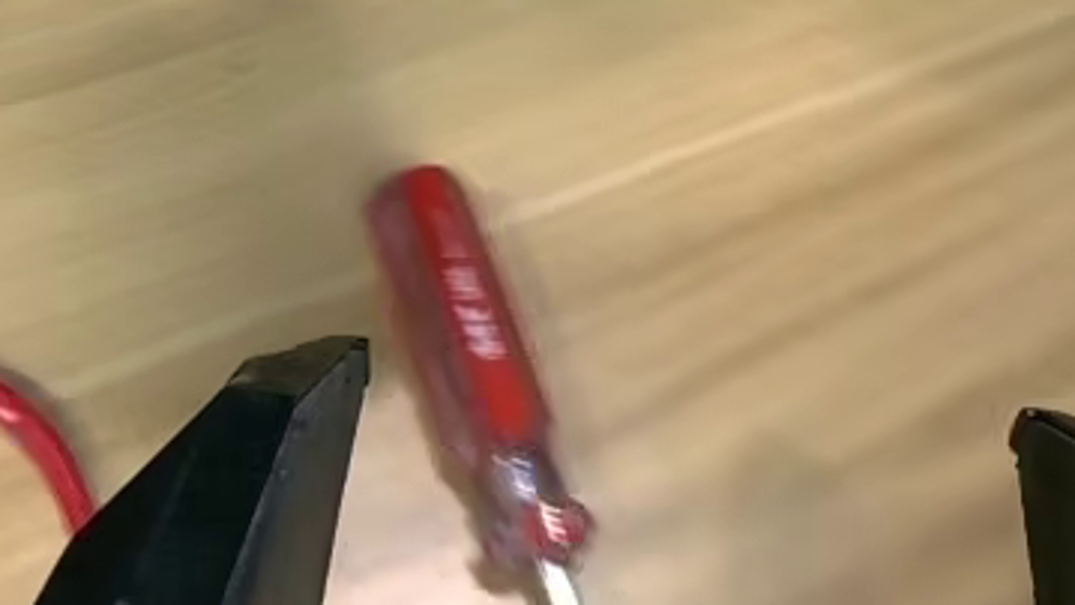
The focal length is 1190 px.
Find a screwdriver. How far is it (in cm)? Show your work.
Pixel: (468, 354)
Opposite edges: (455, 491), (554, 455)
Span in pixels = sqrt((554 - 455)**2 + (491 - 455)**2) = 105 px
Actual span ~ 2.2 cm
Depth = focal length * actual span / span in pixels = 1190 * 2.2 / 105 = 24.9 cm
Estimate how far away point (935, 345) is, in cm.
25.9
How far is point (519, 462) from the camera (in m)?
0.23
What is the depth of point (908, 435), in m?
0.25
